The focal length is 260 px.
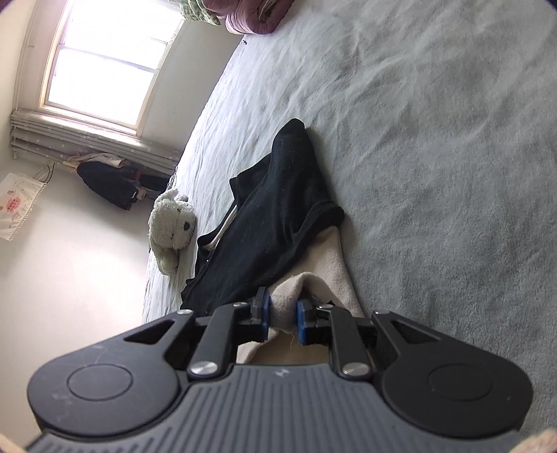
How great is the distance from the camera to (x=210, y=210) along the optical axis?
1.669 ft

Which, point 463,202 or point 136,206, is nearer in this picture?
point 463,202

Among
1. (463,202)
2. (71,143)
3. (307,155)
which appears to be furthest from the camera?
(71,143)

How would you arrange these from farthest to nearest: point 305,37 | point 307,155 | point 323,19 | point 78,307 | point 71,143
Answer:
point 71,143
point 78,307
point 305,37
point 323,19
point 307,155

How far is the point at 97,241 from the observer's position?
6.522 ft

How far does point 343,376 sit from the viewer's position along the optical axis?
0.05m

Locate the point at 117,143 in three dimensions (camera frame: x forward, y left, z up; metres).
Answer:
(2.097, 1.620, 0.877)

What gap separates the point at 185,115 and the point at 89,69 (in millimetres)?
1245

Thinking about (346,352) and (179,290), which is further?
(179,290)

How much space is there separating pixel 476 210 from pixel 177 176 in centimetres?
142.0

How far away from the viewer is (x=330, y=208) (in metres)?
0.18

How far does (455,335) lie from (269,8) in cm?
82.1

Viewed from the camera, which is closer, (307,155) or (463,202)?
(463,202)

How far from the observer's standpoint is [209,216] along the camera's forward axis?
0.51 meters

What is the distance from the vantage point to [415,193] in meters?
0.14

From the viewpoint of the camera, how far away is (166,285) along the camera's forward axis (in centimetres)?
75.8

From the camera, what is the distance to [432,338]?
0.06 meters

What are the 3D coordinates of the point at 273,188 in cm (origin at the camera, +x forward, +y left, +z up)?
(25.1, 0.7, 4.2)

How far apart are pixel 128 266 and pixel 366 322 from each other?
2.45 m

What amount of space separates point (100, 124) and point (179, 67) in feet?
3.40

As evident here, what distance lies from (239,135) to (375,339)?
48.2 centimetres

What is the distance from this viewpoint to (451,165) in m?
0.12

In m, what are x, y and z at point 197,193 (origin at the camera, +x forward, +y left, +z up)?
(0.694, 0.232, 0.104)
